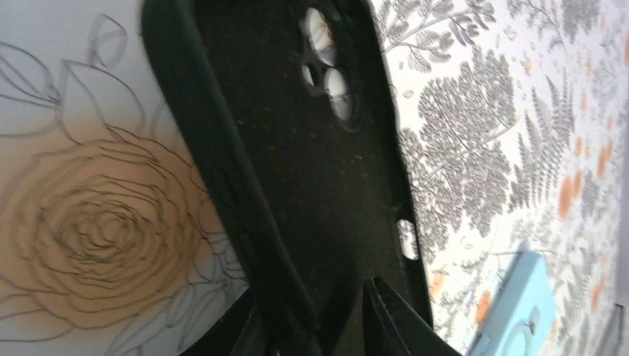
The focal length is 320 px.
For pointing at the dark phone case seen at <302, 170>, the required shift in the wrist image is up.
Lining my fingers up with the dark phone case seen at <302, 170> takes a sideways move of 0.006 m left.
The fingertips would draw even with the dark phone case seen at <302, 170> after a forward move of 0.015 m.
